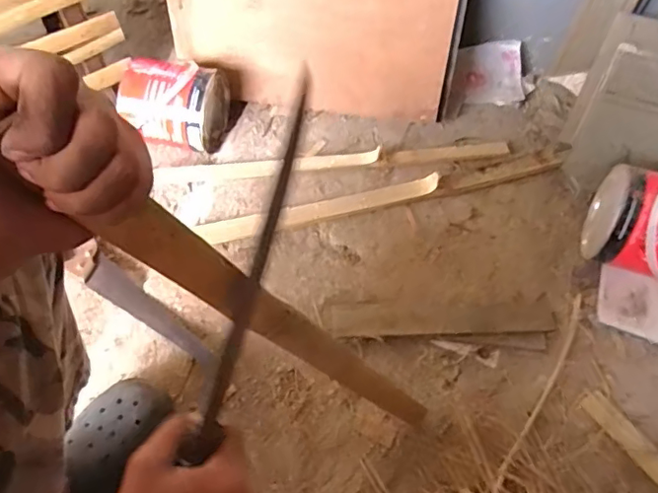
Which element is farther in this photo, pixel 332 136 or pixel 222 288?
pixel 332 136

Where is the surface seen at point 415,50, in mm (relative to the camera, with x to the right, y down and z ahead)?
(155, -351, 996)

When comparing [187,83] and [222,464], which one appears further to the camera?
[187,83]

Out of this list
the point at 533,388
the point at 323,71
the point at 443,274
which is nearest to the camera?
the point at 533,388

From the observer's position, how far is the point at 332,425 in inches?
30.23

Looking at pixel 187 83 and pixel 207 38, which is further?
pixel 207 38

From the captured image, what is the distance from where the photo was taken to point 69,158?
21.7 centimetres

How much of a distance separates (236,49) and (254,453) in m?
0.721

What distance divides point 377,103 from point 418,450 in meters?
0.628

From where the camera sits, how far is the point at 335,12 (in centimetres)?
98.6

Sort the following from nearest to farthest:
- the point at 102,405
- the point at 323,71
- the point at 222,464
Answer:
1. the point at 222,464
2. the point at 102,405
3. the point at 323,71

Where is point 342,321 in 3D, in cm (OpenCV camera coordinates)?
(2.0, 11.4, 83.6)

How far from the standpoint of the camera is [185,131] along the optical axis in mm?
974

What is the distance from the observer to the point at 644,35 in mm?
915

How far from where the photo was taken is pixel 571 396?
31.39 inches

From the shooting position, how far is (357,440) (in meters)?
0.756

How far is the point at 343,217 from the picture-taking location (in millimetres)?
946

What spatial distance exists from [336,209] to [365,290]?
0.160m

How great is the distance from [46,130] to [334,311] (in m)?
0.667

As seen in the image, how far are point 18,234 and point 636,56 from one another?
98.7cm

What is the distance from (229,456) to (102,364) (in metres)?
0.554

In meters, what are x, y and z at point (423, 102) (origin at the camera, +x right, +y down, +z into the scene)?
(0.175, -0.268, 1.031)

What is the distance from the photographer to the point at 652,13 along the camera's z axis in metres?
0.921
